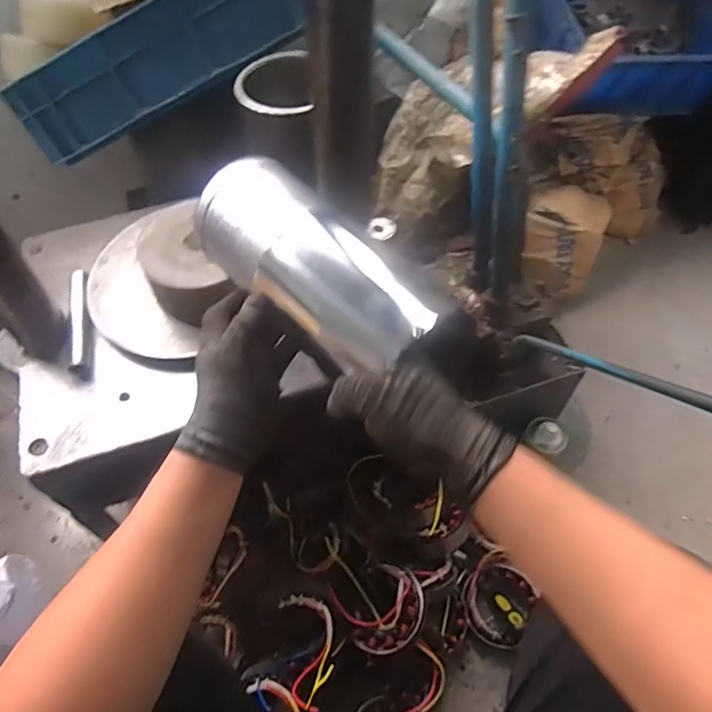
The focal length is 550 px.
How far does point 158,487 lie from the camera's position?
44.2 centimetres

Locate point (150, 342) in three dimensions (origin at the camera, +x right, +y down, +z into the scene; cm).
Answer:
(-24.6, -1.7, 64.6)

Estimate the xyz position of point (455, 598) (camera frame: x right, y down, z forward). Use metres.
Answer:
(0.149, 0.366, 0.844)

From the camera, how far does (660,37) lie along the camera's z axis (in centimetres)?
106.3

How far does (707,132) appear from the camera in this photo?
1.249 m

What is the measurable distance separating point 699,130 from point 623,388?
62.1 centimetres

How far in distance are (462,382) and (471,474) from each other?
469mm

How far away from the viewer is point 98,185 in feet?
3.829

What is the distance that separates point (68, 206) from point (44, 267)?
1.594 feet

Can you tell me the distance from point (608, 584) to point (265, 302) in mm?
327

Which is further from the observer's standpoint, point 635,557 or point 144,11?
point 144,11

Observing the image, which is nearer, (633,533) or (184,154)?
(633,533)

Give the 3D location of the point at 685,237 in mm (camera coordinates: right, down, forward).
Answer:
(799, -288, 1378)

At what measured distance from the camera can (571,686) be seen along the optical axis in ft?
1.524

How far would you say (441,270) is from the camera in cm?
82.1

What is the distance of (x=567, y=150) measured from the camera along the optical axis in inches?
44.77

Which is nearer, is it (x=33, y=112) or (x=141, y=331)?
(x=141, y=331)

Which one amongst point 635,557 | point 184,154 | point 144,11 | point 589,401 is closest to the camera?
point 635,557

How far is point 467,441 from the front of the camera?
1.224 feet

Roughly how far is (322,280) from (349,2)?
0.249m

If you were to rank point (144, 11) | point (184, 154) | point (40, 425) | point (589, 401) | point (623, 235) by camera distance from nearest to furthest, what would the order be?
1. point (40, 425)
2. point (144, 11)
3. point (184, 154)
4. point (589, 401)
5. point (623, 235)

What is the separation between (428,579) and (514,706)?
0.978 ft

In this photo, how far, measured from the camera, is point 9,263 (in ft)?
1.887
